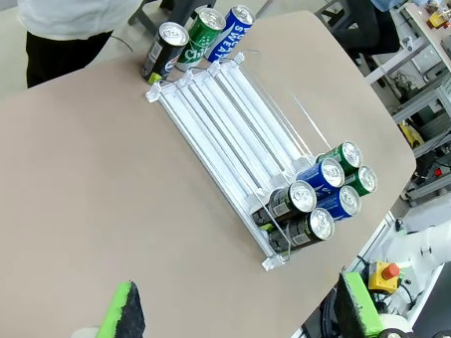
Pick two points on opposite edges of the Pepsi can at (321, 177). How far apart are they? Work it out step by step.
Physical size: about 5.4 cm
Opposite edges: (314, 165), (331, 193)
Apparent size = sqrt((331 - 314)^2 + (193 - 165)^2) = 33 px
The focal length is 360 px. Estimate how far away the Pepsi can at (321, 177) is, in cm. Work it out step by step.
Depth = focal length * physical size / apparent size = 360 * 5.4 / 33 = 58.9 cm
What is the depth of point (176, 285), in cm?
53.1
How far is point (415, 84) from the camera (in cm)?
319.3
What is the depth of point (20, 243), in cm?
44.8
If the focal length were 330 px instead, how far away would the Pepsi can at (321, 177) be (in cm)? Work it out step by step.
Depth = focal length * physical size / apparent size = 330 * 5.4 / 33 = 54.0 cm
